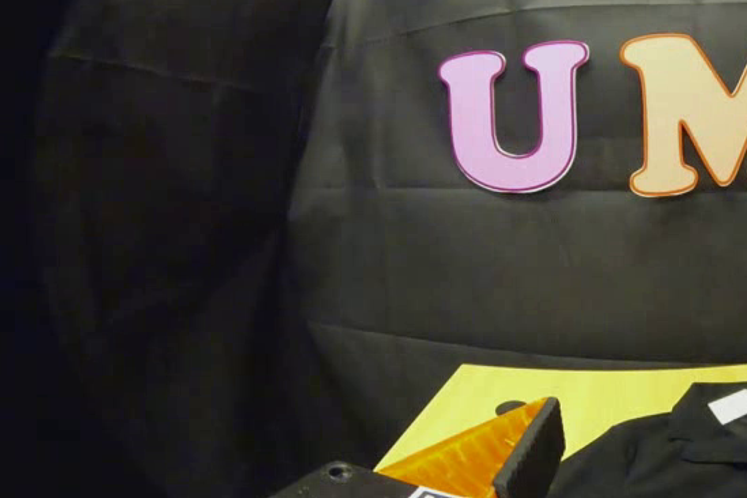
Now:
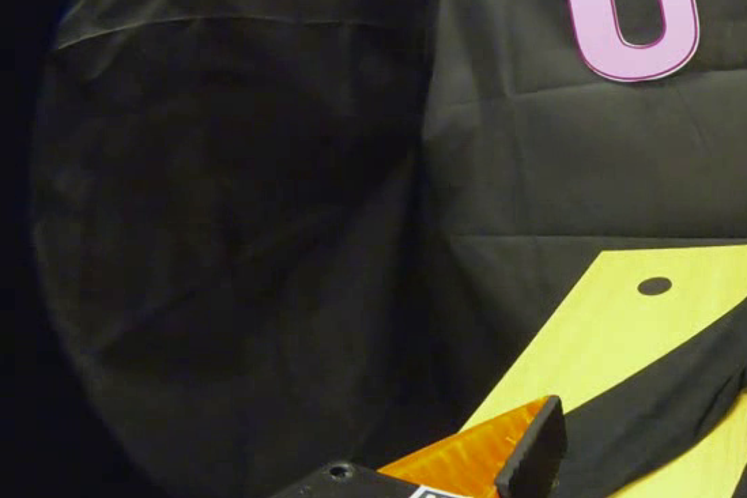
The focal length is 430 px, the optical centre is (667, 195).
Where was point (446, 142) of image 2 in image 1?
[312, 226]
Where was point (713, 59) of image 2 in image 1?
[588, 177]
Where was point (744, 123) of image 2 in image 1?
[614, 248]
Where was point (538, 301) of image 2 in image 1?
[401, 400]
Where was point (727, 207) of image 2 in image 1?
[589, 329]
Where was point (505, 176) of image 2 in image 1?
[368, 271]
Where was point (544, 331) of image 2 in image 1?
[401, 456]
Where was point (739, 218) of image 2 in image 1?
[602, 341]
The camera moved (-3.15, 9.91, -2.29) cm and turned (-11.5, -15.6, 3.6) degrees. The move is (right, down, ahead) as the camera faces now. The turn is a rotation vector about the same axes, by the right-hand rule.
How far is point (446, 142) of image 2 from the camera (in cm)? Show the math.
Same point in image 1: (312, 226)
Lens distortion: too large to triangulate
Depth ≈ 91.8 cm
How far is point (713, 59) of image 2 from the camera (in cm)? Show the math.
Same point in image 1: (588, 177)
Lens distortion: too large to triangulate
Depth ≈ 75.2 cm
